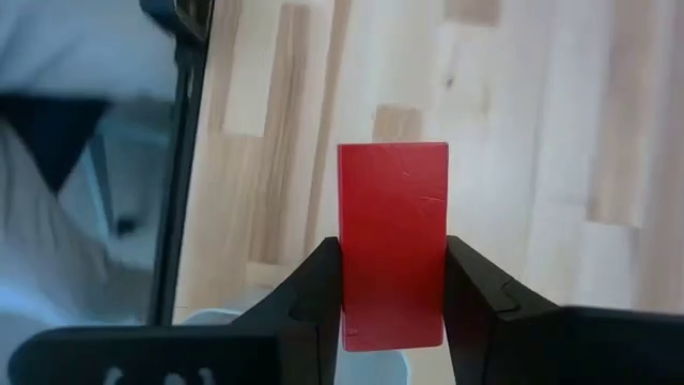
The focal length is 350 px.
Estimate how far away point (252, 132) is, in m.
0.262
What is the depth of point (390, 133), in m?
0.260
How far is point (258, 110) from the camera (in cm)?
26.2
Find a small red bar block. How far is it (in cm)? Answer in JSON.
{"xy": [392, 175], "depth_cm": 9.1}
